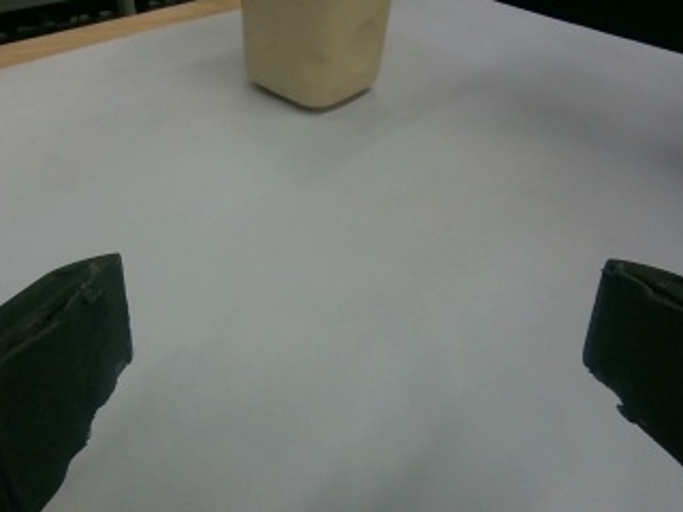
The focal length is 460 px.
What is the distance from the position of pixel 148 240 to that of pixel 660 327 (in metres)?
0.205

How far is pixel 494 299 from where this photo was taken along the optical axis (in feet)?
0.718

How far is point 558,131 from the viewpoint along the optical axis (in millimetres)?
345

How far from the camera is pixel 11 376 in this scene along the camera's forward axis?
57 millimetres

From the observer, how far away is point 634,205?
0.942 feet

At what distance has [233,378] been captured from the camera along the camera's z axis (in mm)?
173

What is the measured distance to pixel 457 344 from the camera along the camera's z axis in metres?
0.198

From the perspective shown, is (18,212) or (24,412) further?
(18,212)

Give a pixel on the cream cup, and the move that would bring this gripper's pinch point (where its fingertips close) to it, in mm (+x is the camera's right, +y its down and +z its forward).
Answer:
(316,50), offset (-19, -138, 178)

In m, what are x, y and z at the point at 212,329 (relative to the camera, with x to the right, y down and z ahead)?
(-0.053, 0.030, 0.188)

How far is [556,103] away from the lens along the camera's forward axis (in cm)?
37.8

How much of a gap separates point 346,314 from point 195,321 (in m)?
0.064

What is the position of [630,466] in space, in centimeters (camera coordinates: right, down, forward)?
(10.2, 7.4, 16.9)

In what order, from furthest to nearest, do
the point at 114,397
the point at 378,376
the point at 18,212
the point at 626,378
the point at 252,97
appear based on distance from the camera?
the point at 252,97, the point at 18,212, the point at 378,376, the point at 114,397, the point at 626,378

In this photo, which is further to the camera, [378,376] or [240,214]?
[240,214]

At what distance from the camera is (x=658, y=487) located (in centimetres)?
16.5

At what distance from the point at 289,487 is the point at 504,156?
0.248 meters

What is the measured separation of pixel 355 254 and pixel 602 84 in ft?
1.072
